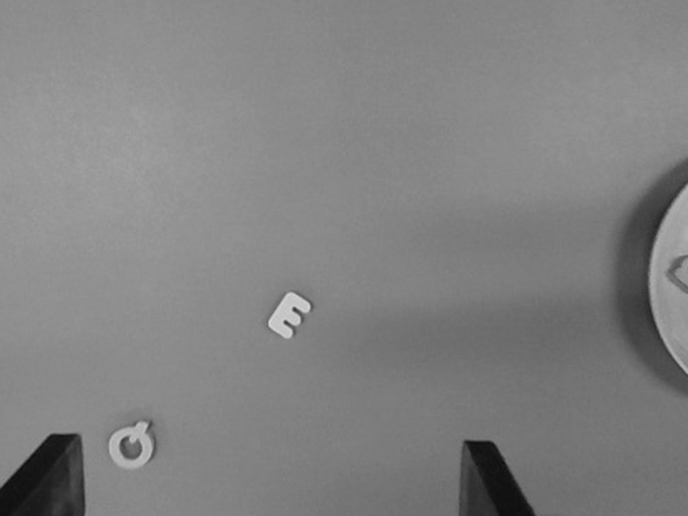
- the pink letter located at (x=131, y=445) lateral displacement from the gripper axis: Left by 12.8 cm.
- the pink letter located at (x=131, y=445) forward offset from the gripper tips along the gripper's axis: 31.1 cm.
